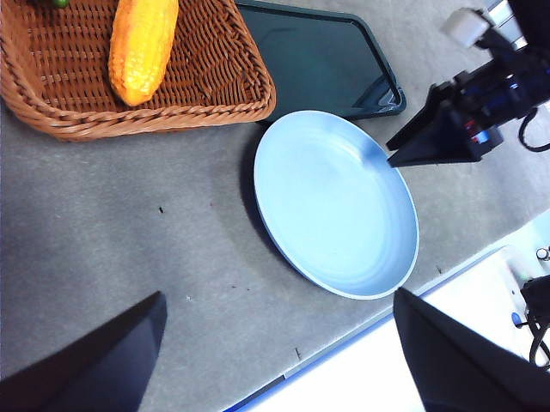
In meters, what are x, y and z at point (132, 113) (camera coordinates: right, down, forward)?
(-0.097, -0.060, 0.255)

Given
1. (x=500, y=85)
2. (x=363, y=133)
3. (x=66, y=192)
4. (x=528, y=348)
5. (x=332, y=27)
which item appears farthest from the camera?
(x=332, y=27)

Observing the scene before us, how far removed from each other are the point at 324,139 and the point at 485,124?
15.6 centimetres

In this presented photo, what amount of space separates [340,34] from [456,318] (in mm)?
392

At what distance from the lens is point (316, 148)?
0.427 m

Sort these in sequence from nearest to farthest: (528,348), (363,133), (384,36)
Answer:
(363,133) < (528,348) < (384,36)

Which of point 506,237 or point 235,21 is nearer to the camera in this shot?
point 235,21

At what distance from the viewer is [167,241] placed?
301 mm

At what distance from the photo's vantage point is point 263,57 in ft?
1.441

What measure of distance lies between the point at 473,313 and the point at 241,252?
0.964 ft

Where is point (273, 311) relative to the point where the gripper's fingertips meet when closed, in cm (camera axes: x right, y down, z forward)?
(-0.7, 5.8, 20.2)

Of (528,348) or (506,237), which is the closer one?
(528,348)

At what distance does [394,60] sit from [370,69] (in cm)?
7.5

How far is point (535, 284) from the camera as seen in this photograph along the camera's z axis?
516 mm

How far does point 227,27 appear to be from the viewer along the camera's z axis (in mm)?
351

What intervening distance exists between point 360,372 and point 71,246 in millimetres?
255

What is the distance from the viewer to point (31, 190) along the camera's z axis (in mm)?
267

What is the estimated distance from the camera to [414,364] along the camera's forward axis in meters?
0.106

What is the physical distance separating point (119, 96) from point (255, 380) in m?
0.235

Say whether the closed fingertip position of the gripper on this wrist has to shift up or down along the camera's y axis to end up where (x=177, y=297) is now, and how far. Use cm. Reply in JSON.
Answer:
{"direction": "down", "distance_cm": 3.8}

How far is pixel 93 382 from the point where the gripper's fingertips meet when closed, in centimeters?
5.8

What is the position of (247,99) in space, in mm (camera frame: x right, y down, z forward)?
(-29, -94, 341)

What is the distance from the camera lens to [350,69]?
519mm

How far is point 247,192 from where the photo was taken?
35.9 centimetres

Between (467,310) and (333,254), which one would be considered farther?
(467,310)

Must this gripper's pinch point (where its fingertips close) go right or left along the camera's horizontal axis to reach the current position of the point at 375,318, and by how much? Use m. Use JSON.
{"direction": "right", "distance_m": 0.091}

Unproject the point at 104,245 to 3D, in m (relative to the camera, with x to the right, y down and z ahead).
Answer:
(-0.125, 0.027, 0.277)
